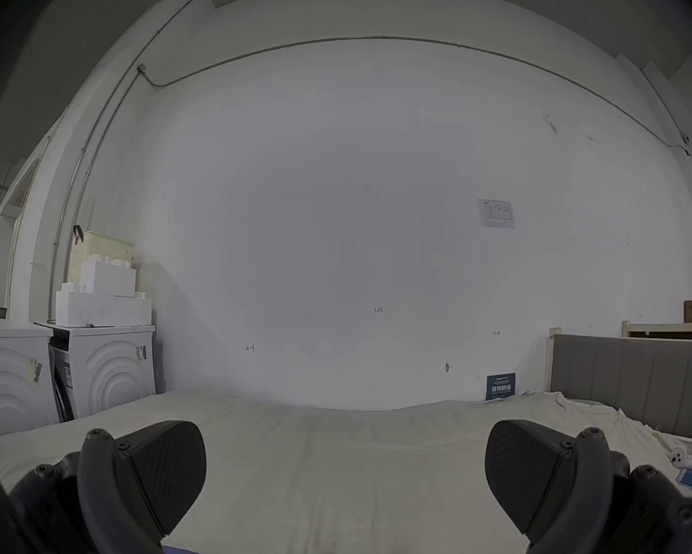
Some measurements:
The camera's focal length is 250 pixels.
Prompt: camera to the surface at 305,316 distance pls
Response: I'd say 1204 millimetres.

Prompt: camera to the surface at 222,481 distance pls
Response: I'd say 430 millimetres.

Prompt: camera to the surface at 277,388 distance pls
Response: I'd say 1153 millimetres.

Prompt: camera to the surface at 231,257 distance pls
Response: I'd say 1284 millimetres.

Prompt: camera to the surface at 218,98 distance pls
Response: I'd say 1514 millimetres.

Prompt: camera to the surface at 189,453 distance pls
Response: I'd say 63 millimetres.

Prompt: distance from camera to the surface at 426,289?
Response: I'd say 1182 millimetres.

